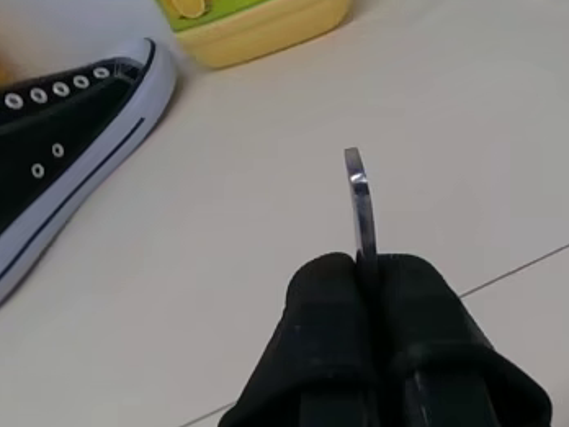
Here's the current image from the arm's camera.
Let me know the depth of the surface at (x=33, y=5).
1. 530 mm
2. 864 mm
1.
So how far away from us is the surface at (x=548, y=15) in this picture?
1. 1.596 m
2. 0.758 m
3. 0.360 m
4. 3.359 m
3.
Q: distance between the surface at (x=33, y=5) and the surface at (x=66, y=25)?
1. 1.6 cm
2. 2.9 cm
2.
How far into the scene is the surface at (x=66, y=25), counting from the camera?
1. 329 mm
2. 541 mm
2.
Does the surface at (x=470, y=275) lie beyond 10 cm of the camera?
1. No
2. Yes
2.
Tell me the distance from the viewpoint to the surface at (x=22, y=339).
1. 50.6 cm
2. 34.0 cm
2.
